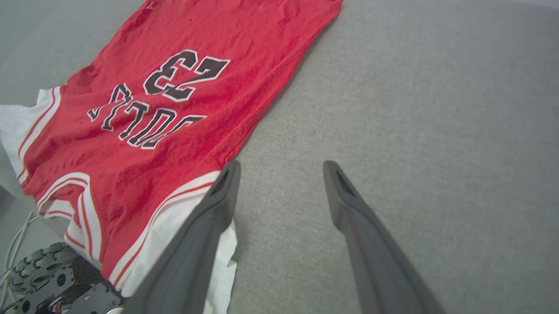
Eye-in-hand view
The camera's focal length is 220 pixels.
point (165, 230) depth: 19.6 cm
point (103, 250) range from camera: 21.6 cm
point (110, 127) → point (325, 71) length: 27.2 cm
more remote of point (508, 153) and point (123, 20): Point (123, 20)
point (325, 71) camera distance: 24.5 cm
